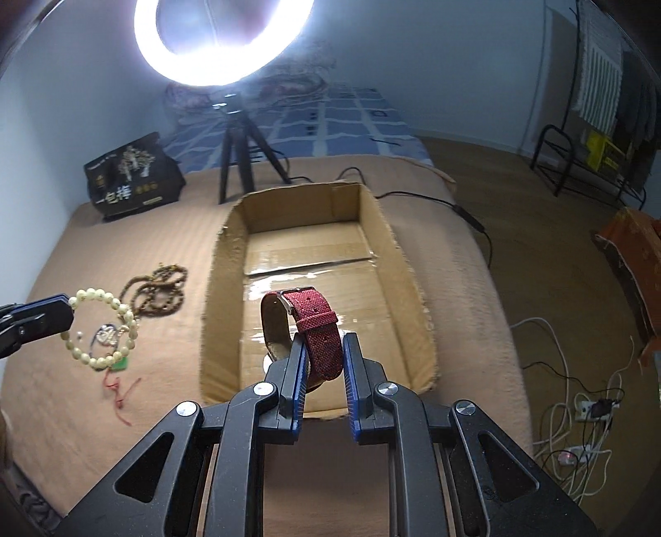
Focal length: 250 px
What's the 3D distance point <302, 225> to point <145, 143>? 0.356 m.
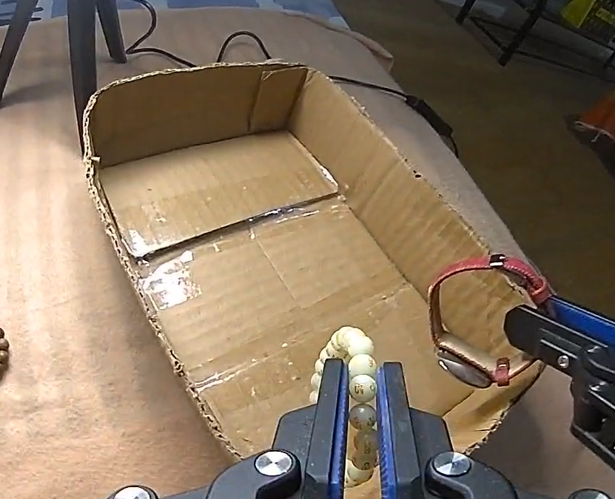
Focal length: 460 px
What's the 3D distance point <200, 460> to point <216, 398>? 0.032 m.
